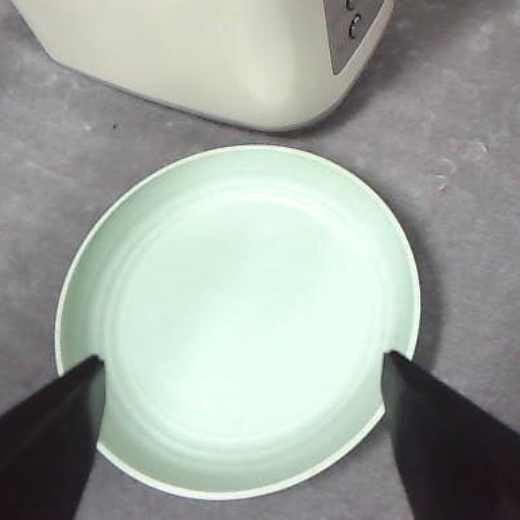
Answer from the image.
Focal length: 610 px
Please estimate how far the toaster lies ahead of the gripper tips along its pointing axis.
approx. 22.0 cm
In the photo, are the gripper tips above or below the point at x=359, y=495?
above
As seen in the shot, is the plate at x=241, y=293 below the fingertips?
no
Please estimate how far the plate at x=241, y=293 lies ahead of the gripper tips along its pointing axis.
approx. 21.3 cm
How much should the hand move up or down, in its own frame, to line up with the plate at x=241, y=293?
down 9.3 cm
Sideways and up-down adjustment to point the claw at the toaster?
left 0.3 cm, up 6.1 cm
